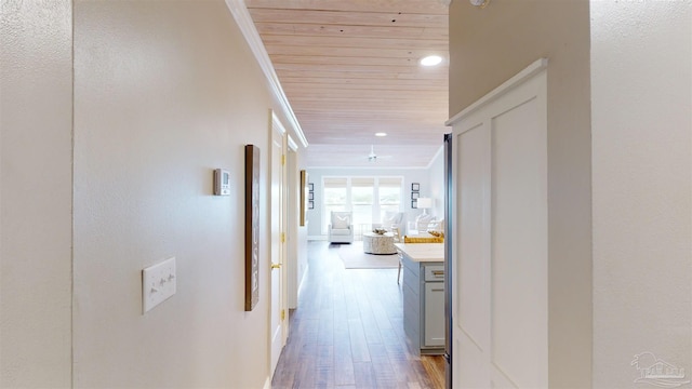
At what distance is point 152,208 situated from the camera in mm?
877

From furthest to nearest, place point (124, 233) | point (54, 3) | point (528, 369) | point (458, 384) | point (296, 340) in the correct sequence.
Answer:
point (296, 340) > point (458, 384) > point (528, 369) > point (124, 233) > point (54, 3)

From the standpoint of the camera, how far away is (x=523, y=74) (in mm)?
1025

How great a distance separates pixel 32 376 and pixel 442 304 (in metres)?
2.86

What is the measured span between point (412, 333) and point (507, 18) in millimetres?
2834

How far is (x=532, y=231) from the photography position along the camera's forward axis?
3.42 ft

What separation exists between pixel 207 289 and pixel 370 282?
444cm

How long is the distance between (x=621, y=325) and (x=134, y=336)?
1161 mm

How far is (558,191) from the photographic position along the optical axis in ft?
2.94

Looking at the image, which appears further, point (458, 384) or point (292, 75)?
point (292, 75)

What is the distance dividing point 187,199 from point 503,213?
1.10m

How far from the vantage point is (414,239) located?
4230 millimetres

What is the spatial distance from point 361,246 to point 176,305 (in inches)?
331

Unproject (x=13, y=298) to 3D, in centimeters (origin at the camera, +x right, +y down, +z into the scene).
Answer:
(-49, 15, 49)

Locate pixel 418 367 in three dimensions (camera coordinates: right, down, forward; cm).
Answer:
(61, 146, 281)

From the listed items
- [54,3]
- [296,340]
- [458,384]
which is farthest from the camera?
[296,340]

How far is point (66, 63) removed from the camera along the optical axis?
22.9 inches

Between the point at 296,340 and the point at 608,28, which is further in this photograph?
the point at 296,340

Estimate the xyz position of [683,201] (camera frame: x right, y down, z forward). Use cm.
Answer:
(84, 2, 83)

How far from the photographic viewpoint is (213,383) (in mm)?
1340

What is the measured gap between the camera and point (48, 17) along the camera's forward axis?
21.8 inches

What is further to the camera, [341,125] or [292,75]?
[341,125]

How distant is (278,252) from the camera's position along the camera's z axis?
3.00m
